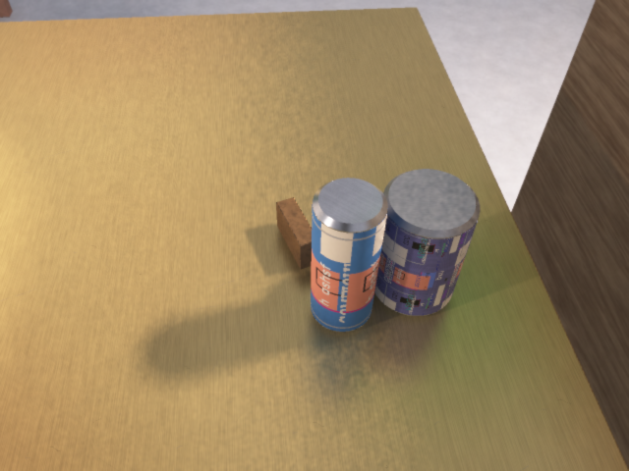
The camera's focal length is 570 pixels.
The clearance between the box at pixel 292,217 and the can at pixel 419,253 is 5.0 cm.
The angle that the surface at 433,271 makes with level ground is 90 deg.
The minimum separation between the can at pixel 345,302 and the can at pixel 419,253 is 0.6 cm.
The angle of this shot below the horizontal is 49 deg.
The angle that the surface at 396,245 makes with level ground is 90 deg.
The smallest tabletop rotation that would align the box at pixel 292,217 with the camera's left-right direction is 66 deg.
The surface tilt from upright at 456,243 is 0 deg.
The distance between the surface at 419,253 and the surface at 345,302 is 6.9 cm.
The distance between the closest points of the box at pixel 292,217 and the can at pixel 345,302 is 2.6 cm.
